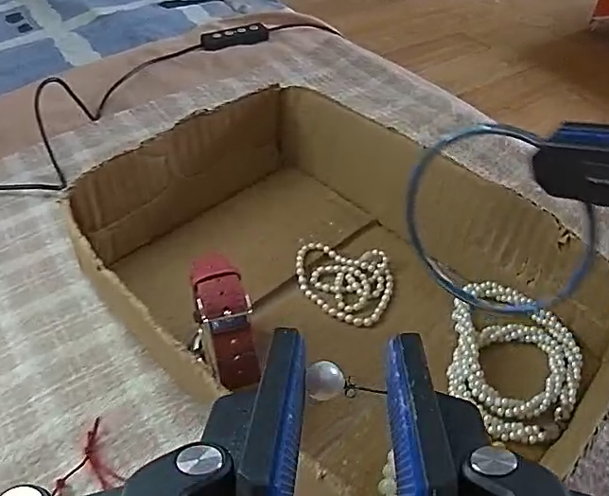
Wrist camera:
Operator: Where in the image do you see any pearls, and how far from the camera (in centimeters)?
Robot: 515,362, 27.3 centimeters
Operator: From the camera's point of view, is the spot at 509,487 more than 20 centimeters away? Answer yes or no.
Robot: No
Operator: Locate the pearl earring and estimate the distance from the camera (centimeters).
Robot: 323,380, 13.9 centimeters
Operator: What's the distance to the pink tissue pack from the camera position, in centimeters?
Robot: No pink tissue pack in view
